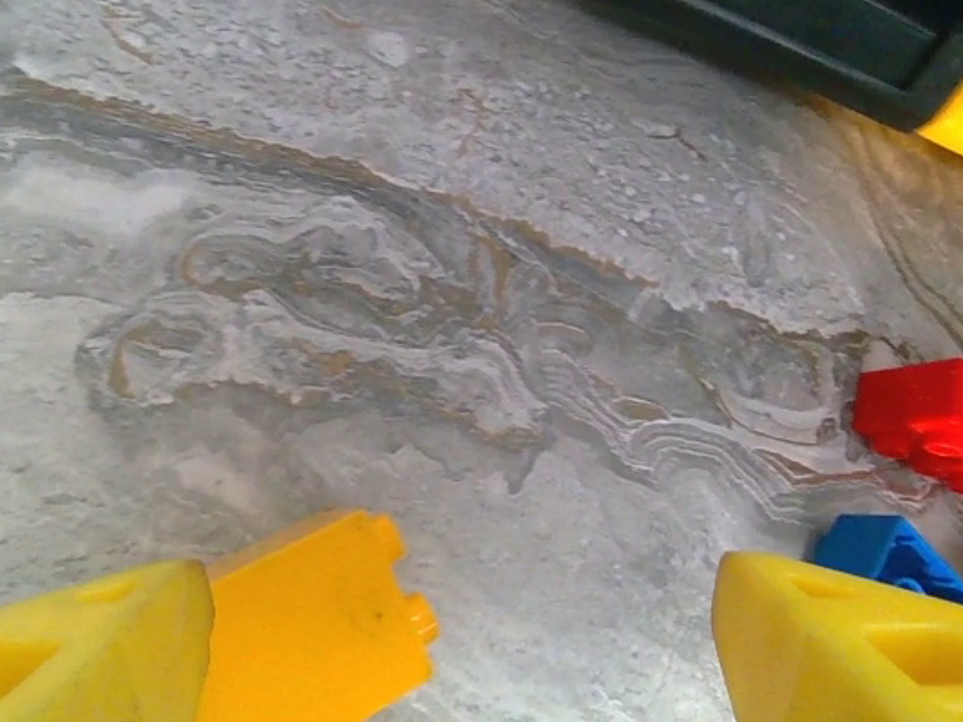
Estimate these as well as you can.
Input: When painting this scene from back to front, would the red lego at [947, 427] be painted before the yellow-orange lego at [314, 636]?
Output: Yes.
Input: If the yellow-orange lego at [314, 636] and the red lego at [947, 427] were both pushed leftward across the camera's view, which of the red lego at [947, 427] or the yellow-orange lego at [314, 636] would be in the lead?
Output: The yellow-orange lego.
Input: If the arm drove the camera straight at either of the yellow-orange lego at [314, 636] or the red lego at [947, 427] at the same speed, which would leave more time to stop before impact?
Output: The red lego.
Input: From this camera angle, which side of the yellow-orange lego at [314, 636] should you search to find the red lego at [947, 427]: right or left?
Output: Right.
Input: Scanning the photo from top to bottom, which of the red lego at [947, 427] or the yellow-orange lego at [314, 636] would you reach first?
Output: The red lego.
